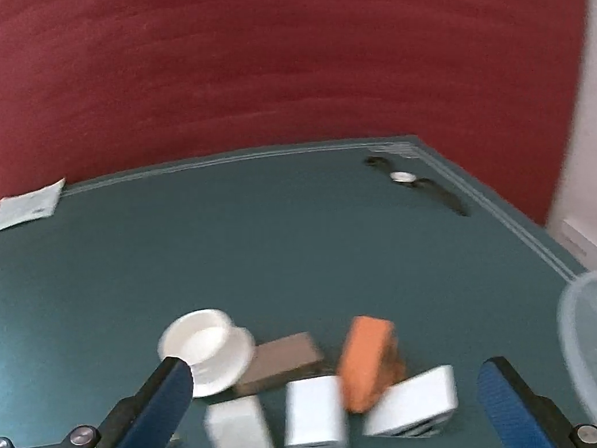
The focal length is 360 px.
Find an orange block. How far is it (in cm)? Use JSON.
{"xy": [365, 368], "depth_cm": 20.8}
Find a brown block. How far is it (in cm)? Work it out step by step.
Position in the image: (281, 362)
Edge pixels: (242, 374), (318, 348)
Apparent span = sqrt((318 - 242)**2 + (374 - 348)**2) = 80 px
Real span ~ 5.3 cm
Distance from the camera = focal length * real span / apparent span = 360 * 5.3 / 80 = 23.9 cm
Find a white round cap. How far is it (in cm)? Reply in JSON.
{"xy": [207, 351], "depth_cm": 21.2}
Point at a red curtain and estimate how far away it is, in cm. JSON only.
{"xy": [232, 14], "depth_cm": 41.9}
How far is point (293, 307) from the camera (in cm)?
28.3
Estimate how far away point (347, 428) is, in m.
0.201
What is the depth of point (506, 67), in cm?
60.4
